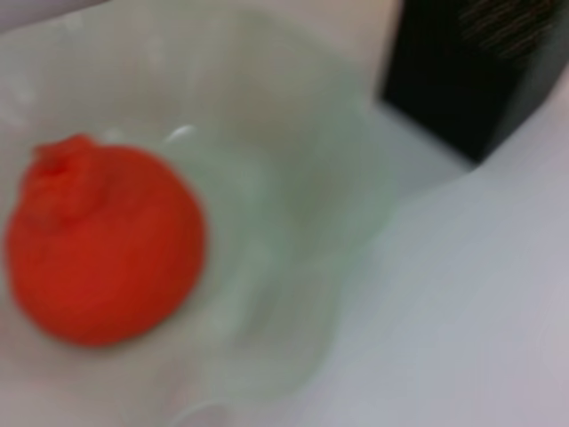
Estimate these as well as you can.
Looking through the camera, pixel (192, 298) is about 23.1 centimeters away.
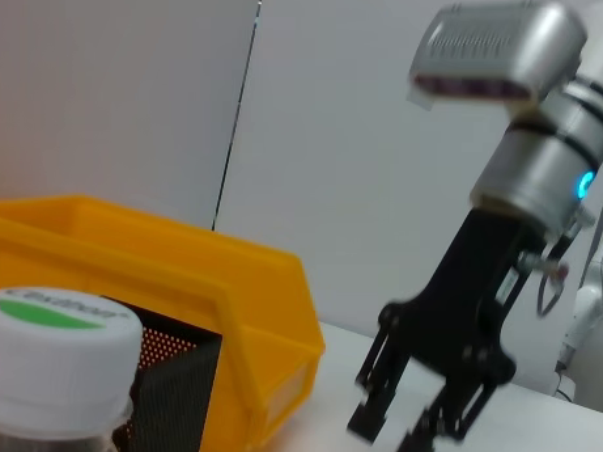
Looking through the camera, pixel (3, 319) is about 14.3 centimeters away.
